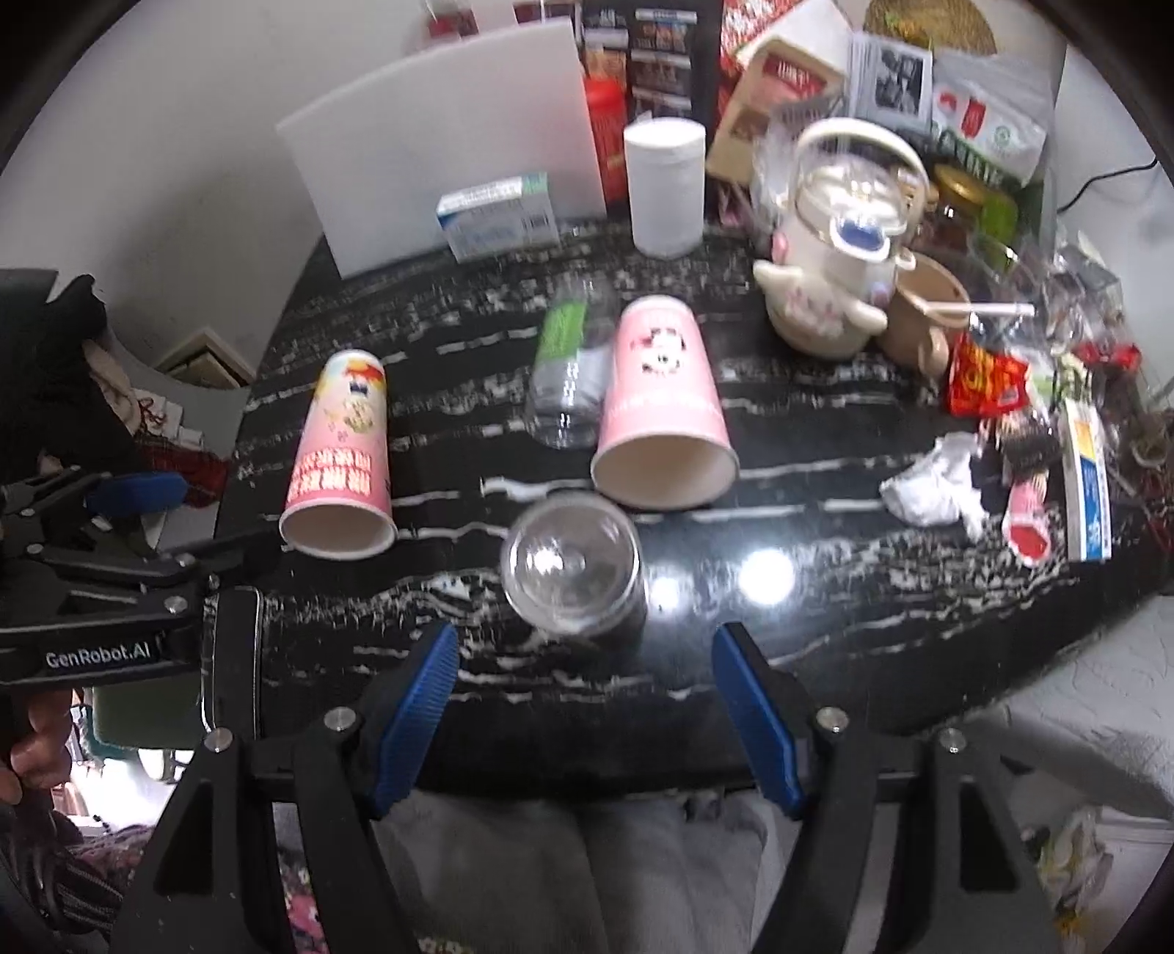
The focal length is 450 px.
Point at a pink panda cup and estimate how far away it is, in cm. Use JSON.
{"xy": [665, 408], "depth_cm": 24.1}
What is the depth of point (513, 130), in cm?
33.3
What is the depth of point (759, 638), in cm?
26.8
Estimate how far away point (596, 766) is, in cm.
25.5
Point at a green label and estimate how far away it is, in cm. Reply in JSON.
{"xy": [564, 329], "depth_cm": 30.3}
